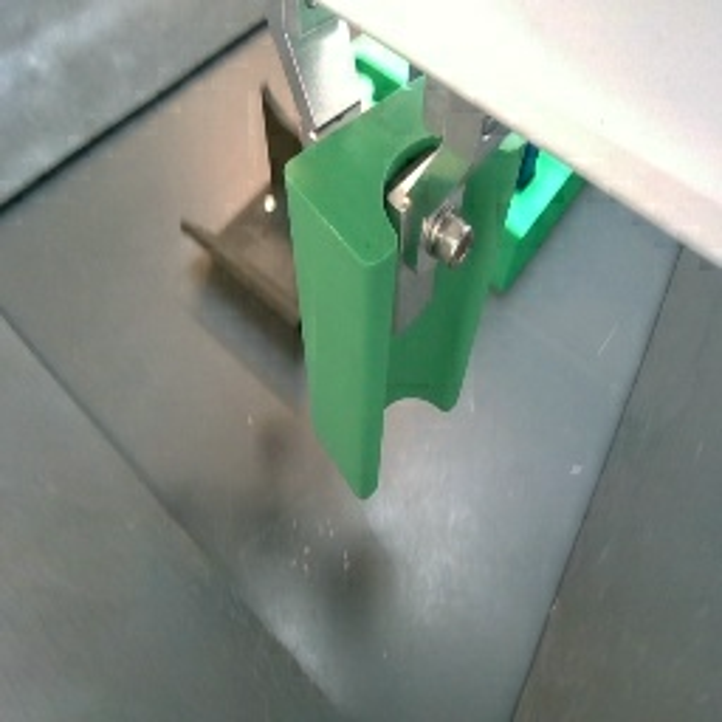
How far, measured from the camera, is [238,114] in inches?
18.28

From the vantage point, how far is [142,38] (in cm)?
46.0

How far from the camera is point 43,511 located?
228 millimetres

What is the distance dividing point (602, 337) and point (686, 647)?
0.191m

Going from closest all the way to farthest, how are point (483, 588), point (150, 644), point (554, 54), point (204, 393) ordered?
1. point (554, 54)
2. point (150, 644)
3. point (483, 588)
4. point (204, 393)

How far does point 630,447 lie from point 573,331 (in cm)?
8.6

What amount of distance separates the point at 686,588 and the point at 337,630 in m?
0.180

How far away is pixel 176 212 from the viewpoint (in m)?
0.399

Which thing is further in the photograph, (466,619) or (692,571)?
(466,619)

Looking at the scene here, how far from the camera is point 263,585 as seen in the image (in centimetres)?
26.3

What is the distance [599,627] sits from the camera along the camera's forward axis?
0.751 ft

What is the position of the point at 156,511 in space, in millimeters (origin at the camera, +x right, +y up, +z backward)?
(-119, -69, -265)

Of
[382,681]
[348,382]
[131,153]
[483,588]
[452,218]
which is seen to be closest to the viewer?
[452,218]

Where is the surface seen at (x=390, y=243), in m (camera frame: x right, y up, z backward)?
(0.009, 0.021, -0.105)

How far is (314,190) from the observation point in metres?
0.111

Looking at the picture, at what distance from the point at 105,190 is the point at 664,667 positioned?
486 millimetres

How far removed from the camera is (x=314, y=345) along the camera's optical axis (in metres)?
0.145

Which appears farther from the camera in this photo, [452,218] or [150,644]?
[150,644]

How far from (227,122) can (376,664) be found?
406mm

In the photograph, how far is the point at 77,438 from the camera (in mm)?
277

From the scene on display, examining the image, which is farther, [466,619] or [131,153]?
[131,153]

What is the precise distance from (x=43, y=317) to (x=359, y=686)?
31.5 cm

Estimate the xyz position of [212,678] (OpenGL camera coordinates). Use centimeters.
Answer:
(-6.6, -11.3, -20.7)
